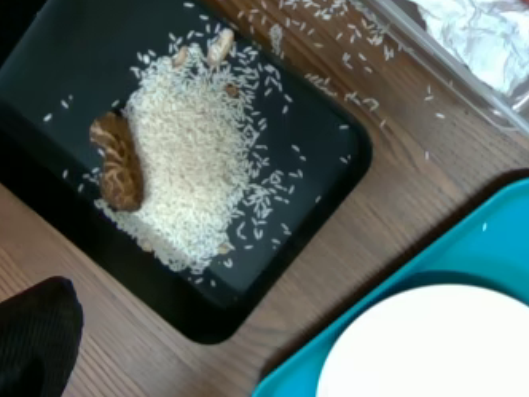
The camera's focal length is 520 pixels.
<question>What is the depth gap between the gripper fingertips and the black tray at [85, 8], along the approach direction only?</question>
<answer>30.3 cm.</answer>
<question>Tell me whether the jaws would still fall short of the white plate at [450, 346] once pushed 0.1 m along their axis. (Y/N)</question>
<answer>Y.</answer>
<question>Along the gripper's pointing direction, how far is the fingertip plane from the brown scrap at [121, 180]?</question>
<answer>23.7 cm.</answer>
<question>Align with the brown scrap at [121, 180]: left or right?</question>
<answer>Left.</answer>
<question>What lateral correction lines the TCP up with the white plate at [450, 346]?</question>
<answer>8.3 cm right.</answer>
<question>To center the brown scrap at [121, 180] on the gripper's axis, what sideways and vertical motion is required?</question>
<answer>14.7 cm left and 12.2 cm down.</answer>
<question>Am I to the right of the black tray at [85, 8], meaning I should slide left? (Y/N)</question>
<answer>Y.</answer>
